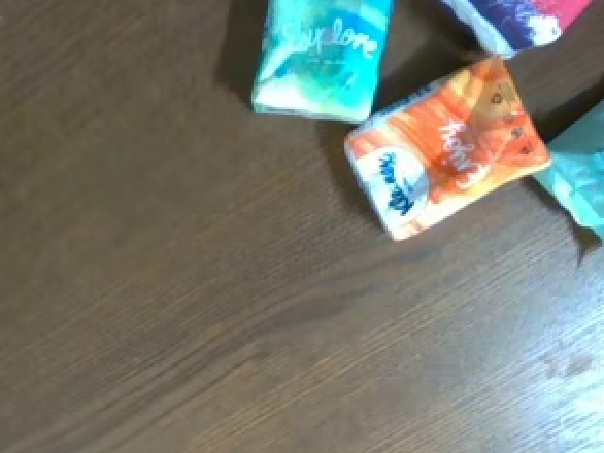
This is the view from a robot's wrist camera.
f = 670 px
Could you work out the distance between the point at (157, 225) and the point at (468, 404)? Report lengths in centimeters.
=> ~18.0 centimeters
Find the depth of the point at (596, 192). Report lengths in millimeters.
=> ~309 millimeters
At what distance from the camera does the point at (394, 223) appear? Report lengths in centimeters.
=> ~30.7 centimeters
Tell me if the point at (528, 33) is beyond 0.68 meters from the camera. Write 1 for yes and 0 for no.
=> 0
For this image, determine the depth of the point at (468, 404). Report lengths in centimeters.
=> ~34.4 centimeters
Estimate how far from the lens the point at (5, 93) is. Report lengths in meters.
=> ~0.316 meters
